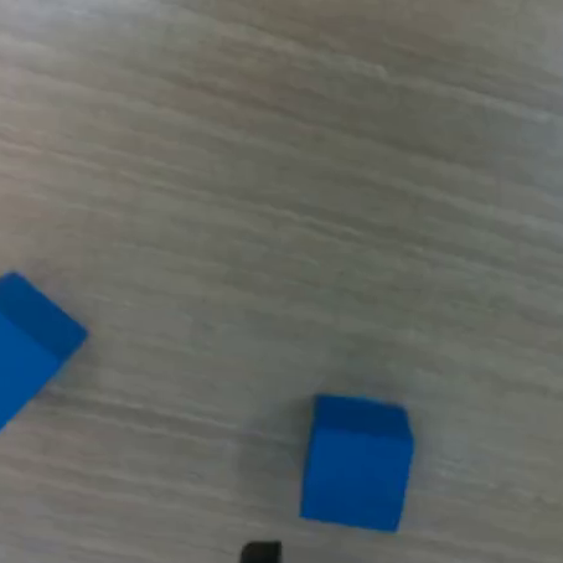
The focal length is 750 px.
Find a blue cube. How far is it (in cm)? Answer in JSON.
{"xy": [361, 437], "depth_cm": 18.9}
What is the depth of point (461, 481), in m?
0.221
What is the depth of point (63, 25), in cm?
18.8
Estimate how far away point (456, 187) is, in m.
0.202
